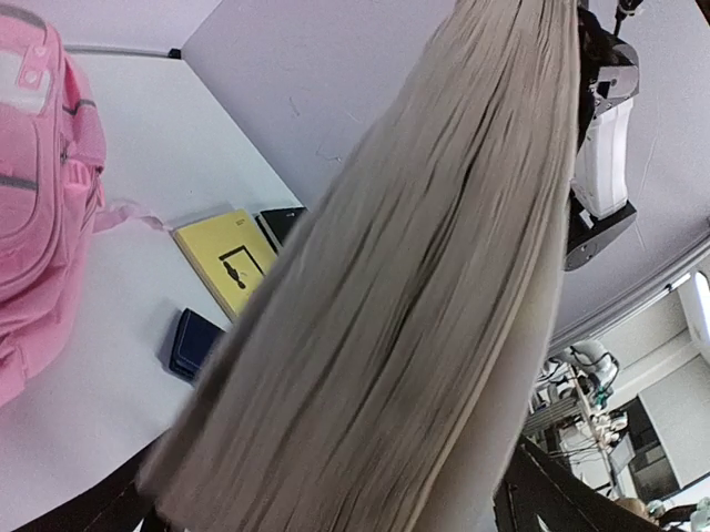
Figure out the three-component gripper-frame offset to the bag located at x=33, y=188. 22.9 cm to the left, 4.4 cm up and 14.6 cm forward in the gripper frame.
What distance lies between the wallet and the tips of the gripper? 30.2 cm away.
